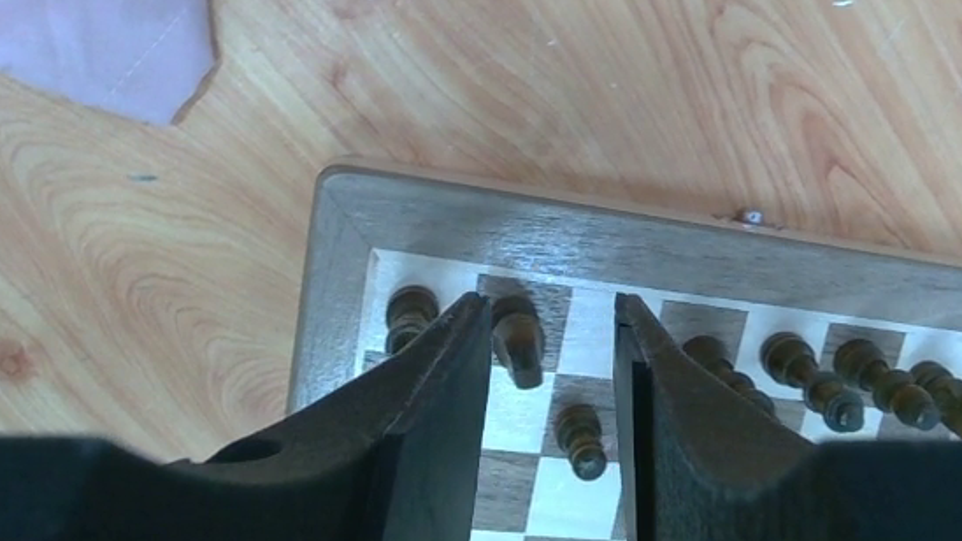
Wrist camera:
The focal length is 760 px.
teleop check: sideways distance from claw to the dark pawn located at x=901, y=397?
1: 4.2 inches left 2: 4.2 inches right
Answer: 2: 4.2 inches right
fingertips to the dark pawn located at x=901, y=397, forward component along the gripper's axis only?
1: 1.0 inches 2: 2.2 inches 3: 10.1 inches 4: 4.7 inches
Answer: 1: 1.0 inches
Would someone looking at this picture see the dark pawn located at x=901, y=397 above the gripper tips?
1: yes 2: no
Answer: 2: no
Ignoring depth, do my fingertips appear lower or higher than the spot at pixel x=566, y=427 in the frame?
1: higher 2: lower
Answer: 1: higher
